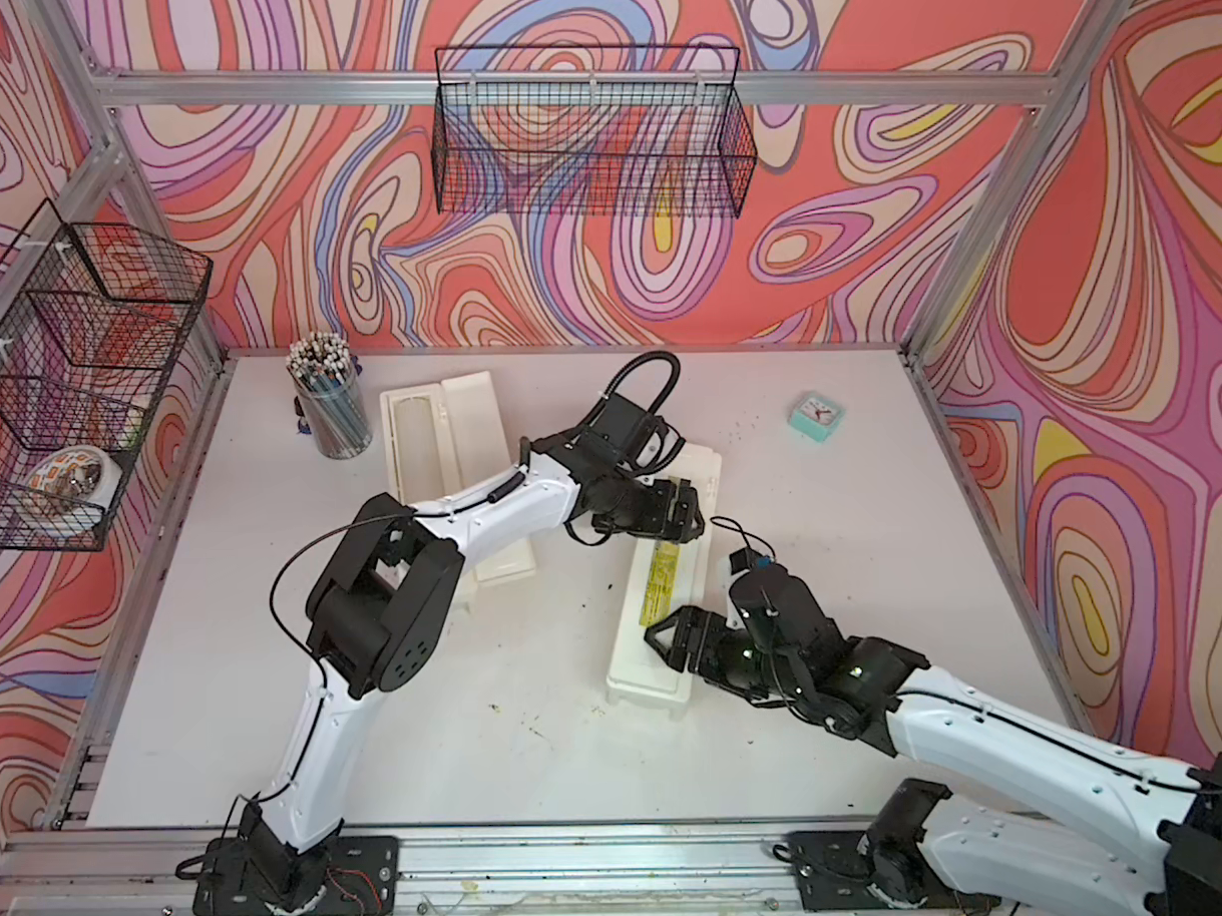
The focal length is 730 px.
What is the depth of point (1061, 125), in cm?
92.8
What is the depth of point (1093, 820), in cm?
46.5
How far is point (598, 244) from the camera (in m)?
1.11
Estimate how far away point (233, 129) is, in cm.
96.8
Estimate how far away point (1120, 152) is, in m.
0.84
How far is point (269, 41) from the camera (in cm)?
89.0
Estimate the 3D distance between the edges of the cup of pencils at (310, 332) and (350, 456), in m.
0.20
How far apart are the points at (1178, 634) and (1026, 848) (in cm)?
36.4
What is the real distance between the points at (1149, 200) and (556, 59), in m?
0.68
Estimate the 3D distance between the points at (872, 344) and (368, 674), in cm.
106.3
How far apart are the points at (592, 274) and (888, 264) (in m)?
0.46
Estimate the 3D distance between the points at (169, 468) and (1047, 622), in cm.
125.8
